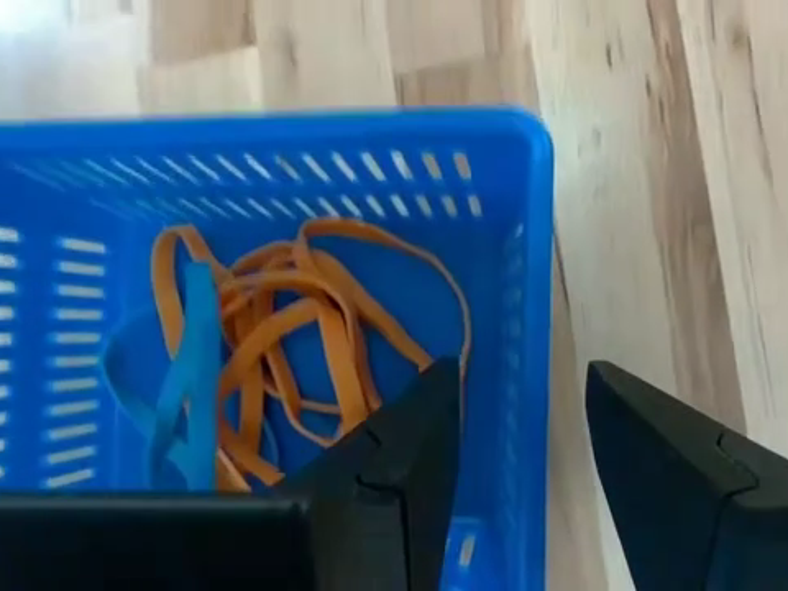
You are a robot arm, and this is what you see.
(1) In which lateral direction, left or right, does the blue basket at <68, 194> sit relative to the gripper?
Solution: left
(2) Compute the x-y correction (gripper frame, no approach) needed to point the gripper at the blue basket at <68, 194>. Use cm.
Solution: left 12.4 centimetres and up 3.3 centimetres
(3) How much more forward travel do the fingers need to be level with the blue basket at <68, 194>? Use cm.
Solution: 5.2 centimetres
